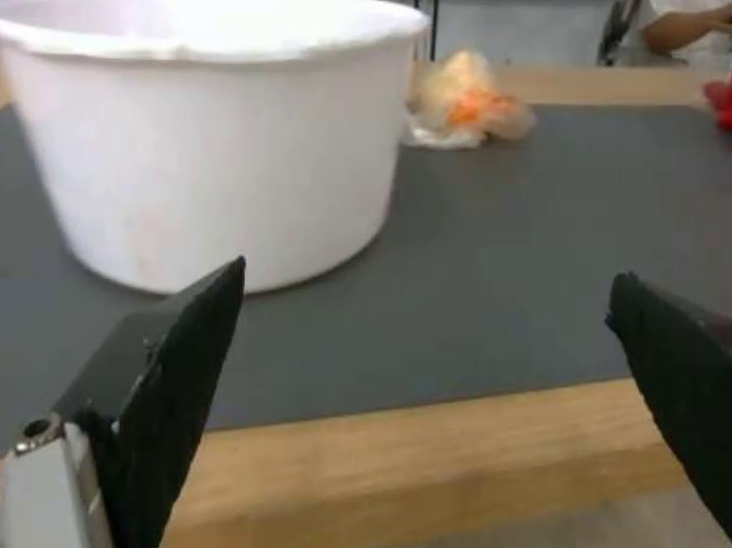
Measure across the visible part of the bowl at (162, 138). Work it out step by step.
Actual span ≈ 18.6 cm
Opposite edges: (26, 134), (399, 145)
Span in pixels = √((399 - 26)² + (145 - 134)²) = 373 px
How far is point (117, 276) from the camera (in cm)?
24.6
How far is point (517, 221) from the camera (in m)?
0.330
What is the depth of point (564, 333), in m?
0.236
